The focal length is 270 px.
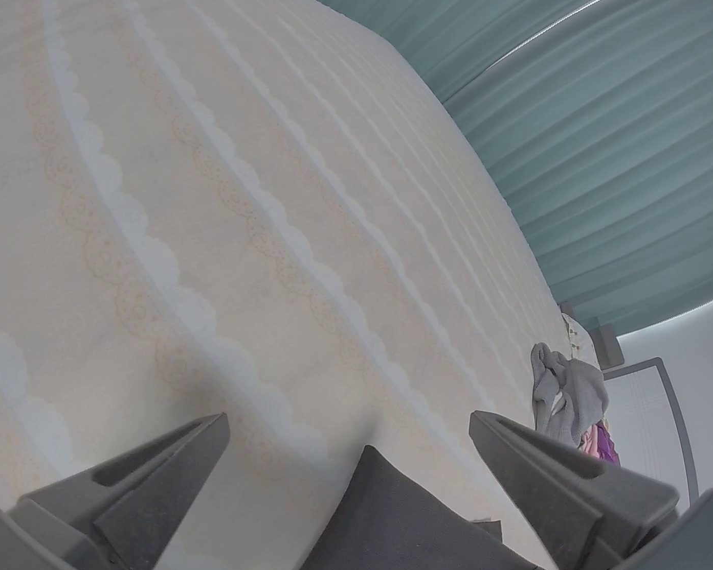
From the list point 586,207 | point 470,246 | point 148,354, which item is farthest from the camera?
point 586,207

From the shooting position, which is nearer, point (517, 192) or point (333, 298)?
point (333, 298)

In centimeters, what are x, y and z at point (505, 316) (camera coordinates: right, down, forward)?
(23.9, 5.0, 39.3)

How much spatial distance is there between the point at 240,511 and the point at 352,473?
6.4 cm

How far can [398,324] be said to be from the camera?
200 mm

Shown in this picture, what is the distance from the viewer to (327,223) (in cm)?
18.8

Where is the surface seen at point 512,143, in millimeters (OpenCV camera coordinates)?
(795, -721, 1144)

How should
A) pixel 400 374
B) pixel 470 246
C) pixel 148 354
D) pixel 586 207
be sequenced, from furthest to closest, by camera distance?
pixel 586 207 → pixel 470 246 → pixel 400 374 → pixel 148 354

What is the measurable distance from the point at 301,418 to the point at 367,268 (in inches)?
4.56

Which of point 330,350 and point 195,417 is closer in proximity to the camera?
point 195,417

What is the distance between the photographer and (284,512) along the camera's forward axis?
3.78 inches

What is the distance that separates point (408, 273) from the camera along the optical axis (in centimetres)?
23.6

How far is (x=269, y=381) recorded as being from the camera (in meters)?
0.119

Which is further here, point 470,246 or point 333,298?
point 470,246

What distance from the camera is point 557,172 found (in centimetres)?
109.1

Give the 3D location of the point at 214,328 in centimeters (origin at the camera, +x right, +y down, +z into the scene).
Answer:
(-6.5, 2.0, 11.0)

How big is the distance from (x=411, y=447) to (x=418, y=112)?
0.655 m

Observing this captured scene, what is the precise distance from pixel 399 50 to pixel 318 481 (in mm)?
1765

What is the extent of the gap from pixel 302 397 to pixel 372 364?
0.055m

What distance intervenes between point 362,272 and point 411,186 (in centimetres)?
18.1

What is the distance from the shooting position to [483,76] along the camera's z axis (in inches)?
41.26

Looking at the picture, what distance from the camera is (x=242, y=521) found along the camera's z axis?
83 millimetres

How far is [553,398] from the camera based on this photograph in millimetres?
360
